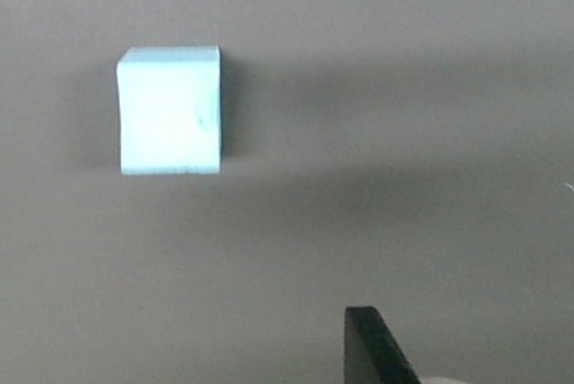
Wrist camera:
The gripper's remaining advance to be level with the light blue block is 0.192 metres.
Relative to where the jaws point in the wrist view, the light blue block is 0.061 metres up.
